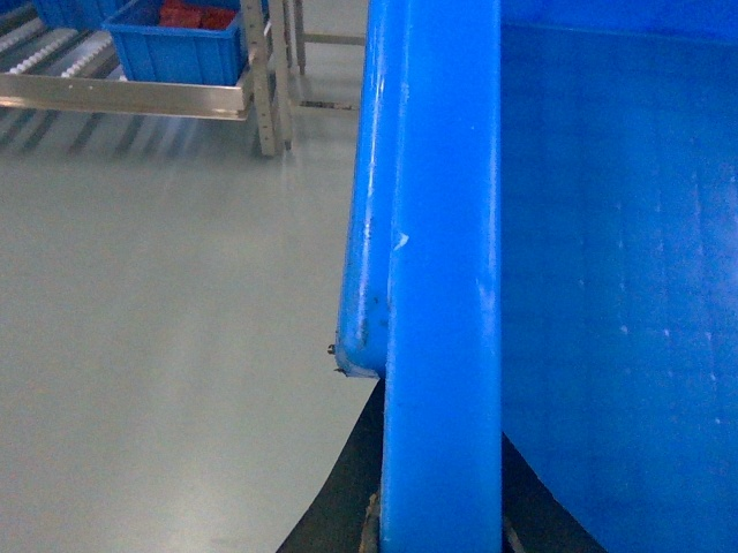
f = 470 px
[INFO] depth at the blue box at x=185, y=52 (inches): 51
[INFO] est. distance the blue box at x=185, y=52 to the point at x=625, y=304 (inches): 56
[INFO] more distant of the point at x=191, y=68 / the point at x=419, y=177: point at x=191, y=68
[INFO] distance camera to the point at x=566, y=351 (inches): 9
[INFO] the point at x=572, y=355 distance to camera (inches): 9
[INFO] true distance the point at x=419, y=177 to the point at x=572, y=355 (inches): 7
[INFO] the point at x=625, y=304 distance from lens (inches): 9
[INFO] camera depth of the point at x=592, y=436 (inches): 8
